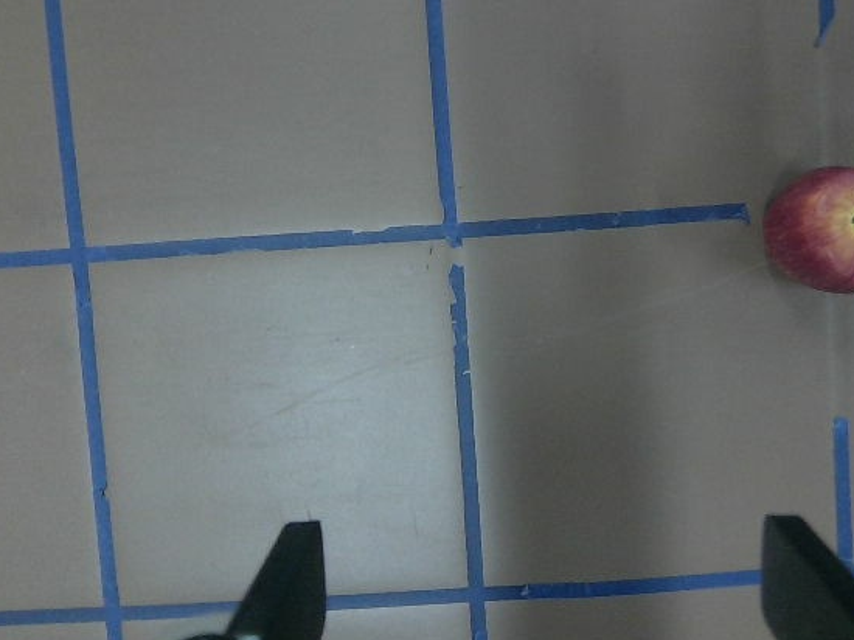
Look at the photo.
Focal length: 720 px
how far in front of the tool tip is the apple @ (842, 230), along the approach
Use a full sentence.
The remaining forward travel before the fingers are even with the apple @ (842, 230) is 23.8 cm.
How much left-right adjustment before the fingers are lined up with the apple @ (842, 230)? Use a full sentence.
The horizontal offset in the image from the tool tip to the apple @ (842, 230) is 18.0 cm to the right.
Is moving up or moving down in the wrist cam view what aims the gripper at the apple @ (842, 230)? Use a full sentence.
In the gripper's camera frame, the direction toward the apple @ (842, 230) is up.
